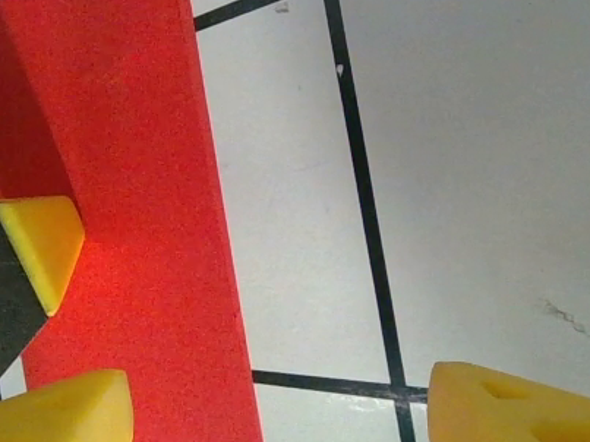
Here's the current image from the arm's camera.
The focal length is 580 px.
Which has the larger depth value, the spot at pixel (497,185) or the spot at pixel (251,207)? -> spot at pixel (251,207)
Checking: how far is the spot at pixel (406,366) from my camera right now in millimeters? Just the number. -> 140
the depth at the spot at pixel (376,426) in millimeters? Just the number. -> 148
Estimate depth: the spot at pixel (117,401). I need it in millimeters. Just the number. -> 88
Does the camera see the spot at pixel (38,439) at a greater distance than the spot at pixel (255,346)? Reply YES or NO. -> NO.
